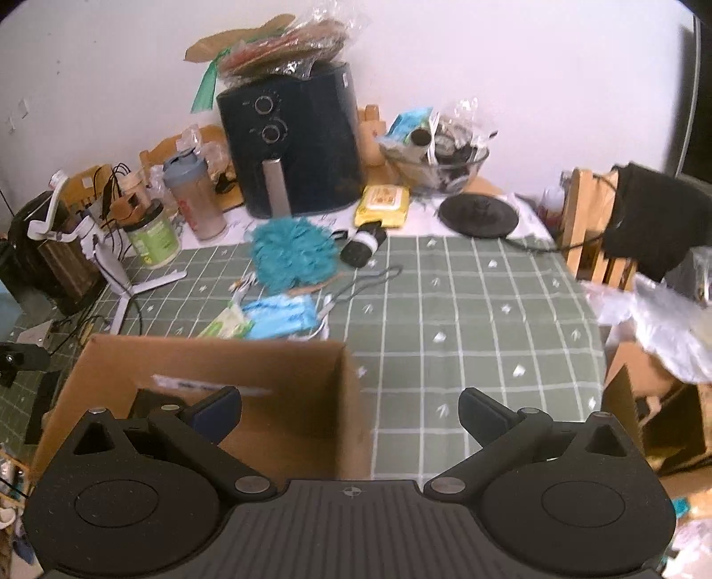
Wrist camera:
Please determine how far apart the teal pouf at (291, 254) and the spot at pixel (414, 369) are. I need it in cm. 21.3 cm
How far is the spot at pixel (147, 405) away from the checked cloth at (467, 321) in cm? 39.6 cm
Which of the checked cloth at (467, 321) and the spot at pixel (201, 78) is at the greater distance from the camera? the spot at pixel (201, 78)
